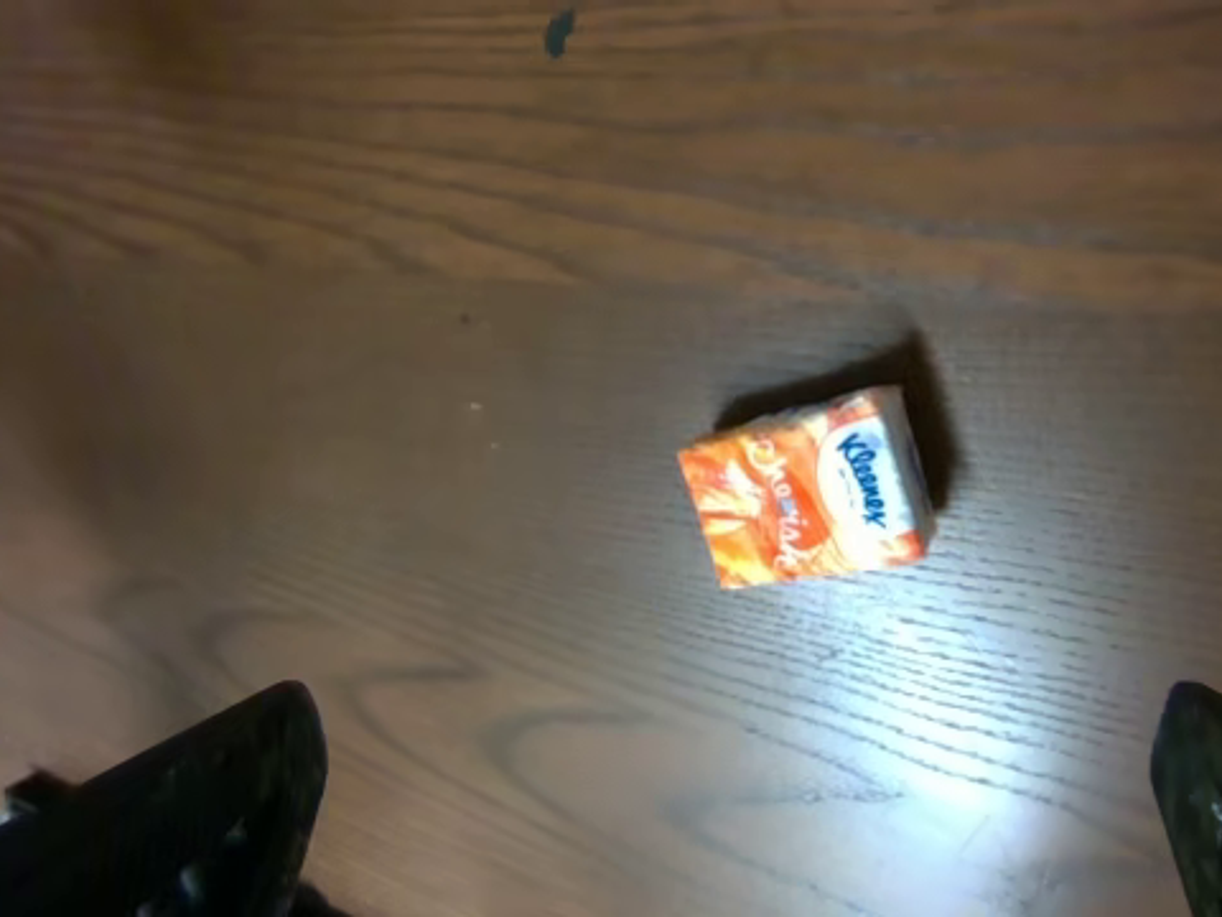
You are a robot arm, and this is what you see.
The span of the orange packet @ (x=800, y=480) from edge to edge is 5.1 cm.
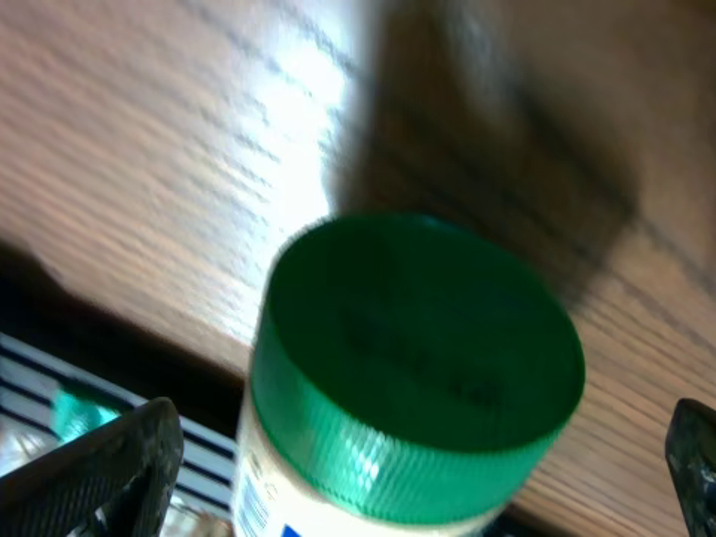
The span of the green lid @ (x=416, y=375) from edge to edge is 5.6 cm.
